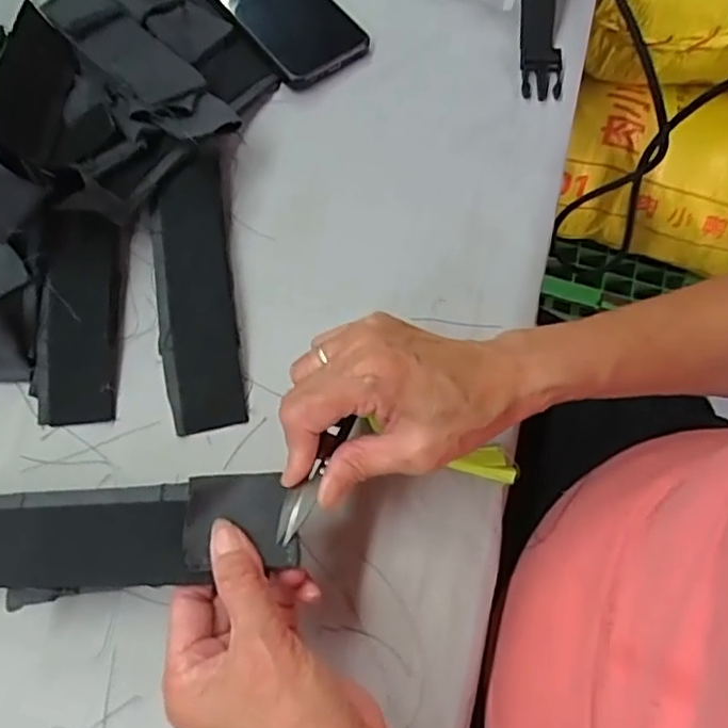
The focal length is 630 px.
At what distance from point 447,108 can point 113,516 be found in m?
0.364

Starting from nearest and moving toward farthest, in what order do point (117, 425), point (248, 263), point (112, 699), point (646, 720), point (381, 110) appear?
point (646, 720), point (112, 699), point (117, 425), point (248, 263), point (381, 110)

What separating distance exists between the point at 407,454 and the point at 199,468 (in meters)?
0.145

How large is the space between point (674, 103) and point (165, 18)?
76.3cm

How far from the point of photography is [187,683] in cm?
27.1

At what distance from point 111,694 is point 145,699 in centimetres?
1.8

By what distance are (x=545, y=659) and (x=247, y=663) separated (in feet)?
0.549

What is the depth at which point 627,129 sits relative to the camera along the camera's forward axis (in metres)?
0.887

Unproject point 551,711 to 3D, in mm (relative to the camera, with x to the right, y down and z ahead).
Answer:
(91, 170, 332)

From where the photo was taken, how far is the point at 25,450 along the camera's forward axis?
0.368m

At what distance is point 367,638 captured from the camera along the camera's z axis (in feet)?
1.170

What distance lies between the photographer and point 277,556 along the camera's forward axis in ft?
0.990

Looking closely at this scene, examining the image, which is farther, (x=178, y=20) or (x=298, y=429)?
(x=178, y=20)

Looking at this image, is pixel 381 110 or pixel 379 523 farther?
pixel 381 110

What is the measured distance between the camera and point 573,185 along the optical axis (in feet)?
3.080

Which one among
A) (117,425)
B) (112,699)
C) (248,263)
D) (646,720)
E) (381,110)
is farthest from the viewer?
(381,110)

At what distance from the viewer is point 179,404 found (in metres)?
0.375

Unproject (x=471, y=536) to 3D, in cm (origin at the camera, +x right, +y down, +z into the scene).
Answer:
(6.1, 9.8, 37.5)

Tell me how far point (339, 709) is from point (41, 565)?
0.163m

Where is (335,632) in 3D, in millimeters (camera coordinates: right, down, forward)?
(-17, 145, 357)

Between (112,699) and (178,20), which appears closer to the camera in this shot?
(112,699)

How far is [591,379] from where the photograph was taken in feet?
1.063

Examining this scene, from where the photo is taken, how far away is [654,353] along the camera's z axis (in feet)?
1.075
